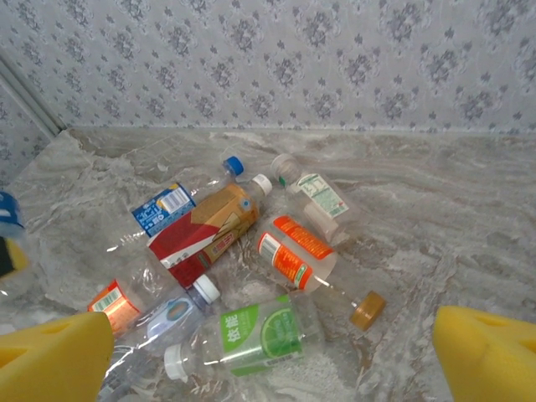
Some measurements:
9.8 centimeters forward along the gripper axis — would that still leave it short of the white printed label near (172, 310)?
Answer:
Yes
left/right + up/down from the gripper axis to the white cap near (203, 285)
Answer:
7.5 centimeters to the left / 17.4 centimeters down
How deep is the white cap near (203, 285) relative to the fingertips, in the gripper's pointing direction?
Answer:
~22.7 centimeters
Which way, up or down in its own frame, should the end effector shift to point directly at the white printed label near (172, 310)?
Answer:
Down
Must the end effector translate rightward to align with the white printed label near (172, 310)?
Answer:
No
